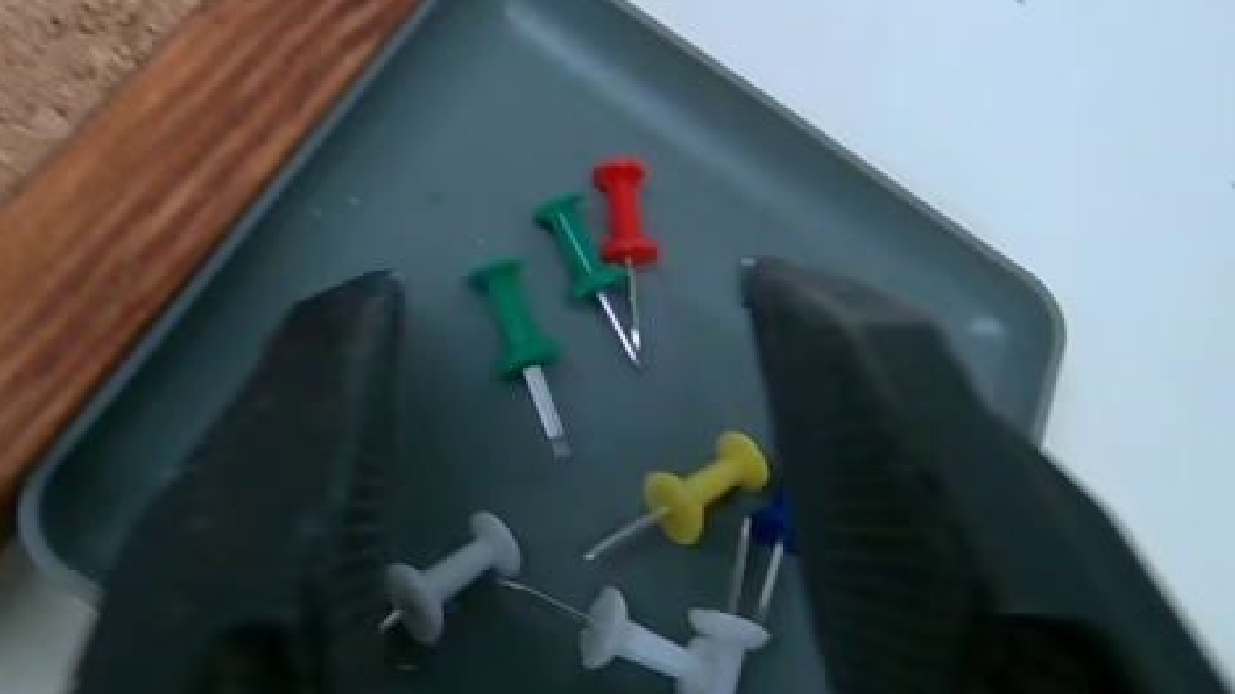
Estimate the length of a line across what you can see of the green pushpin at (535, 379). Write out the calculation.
Actual size: about 2.3 cm
Opposite edges: (495, 260), (562, 457)
Size in the image = sqrt((562 - 495)^2 + (457 - 260)^2) = 208 px
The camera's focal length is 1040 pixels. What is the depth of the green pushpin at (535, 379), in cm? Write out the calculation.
Distance from the camera = focal length * actual size / size in the image = 1040 * 2.3 / 208 = 11.5 cm
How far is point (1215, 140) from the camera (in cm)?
18.6
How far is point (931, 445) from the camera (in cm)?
6.6
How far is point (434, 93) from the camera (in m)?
0.128
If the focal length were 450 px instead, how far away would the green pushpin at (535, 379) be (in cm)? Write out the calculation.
Distance from the camera = focal length * actual size / size in the image = 450 * 2.3 / 208 = 5.0 cm
